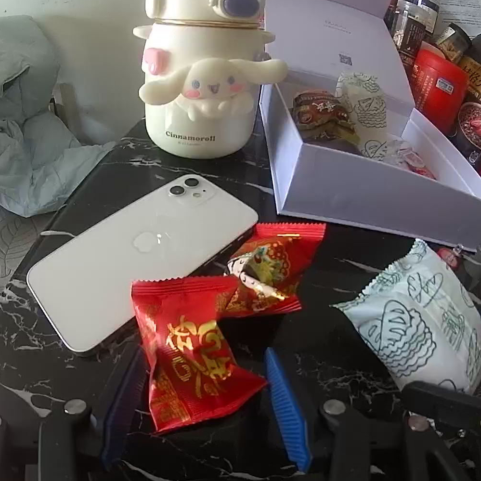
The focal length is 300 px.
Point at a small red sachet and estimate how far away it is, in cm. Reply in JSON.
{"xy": [197, 380], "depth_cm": 11.5}
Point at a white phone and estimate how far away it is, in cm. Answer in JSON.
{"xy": [173, 230], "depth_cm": 18.4}
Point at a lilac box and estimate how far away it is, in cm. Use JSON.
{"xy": [320, 47], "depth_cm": 29.7}
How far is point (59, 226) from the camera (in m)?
0.194
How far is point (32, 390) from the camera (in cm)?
12.5
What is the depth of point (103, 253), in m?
0.170
